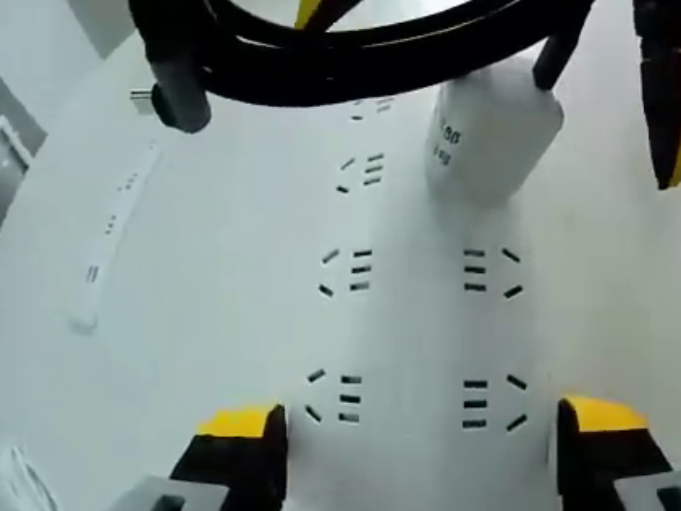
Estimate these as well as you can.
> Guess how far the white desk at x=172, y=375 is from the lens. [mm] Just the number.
167
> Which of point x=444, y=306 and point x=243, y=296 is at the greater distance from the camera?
point x=243, y=296
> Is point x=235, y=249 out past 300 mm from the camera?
No.
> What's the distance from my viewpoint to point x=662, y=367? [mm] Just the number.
94
